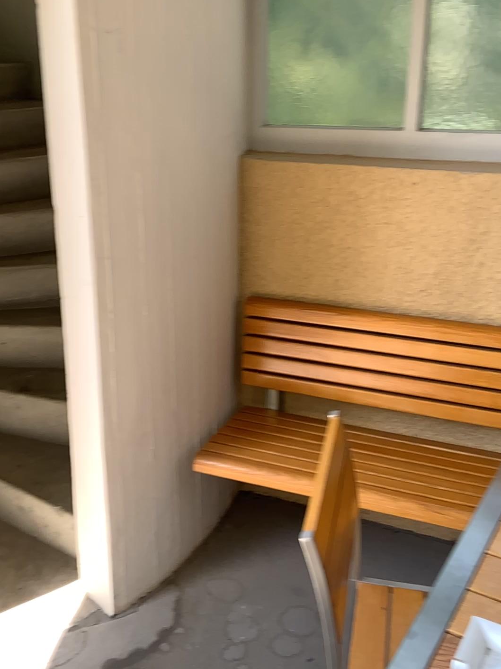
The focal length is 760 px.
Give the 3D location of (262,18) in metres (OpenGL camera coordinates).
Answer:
(0.04, 1.01, -2.37)

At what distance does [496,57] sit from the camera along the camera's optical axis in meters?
2.24

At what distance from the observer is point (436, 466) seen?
7.38 feet

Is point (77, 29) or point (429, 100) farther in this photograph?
point (429, 100)

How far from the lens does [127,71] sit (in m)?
1.81

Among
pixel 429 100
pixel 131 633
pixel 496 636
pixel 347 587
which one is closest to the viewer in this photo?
pixel 496 636

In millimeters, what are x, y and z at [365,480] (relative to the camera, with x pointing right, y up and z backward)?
(324, -410, -2175)

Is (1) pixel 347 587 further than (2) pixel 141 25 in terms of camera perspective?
No

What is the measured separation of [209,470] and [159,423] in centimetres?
22

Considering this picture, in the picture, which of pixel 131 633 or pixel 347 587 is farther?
pixel 131 633

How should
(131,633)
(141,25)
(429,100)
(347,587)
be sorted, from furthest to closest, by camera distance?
(429,100), (131,633), (141,25), (347,587)

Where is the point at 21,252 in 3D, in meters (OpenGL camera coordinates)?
(-0.96, 0.34, -3.14)

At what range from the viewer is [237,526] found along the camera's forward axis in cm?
265

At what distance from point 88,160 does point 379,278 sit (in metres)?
1.04

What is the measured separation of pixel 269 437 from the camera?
2.42m

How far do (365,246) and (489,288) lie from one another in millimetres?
395

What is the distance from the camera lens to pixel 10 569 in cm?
243

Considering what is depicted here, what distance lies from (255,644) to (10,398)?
127 centimetres

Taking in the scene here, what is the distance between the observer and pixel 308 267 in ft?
8.17

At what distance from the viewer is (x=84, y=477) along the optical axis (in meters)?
2.18

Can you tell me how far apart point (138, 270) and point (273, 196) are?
628 millimetres

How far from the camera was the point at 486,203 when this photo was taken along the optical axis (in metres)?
2.22

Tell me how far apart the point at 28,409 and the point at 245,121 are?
1.31 metres
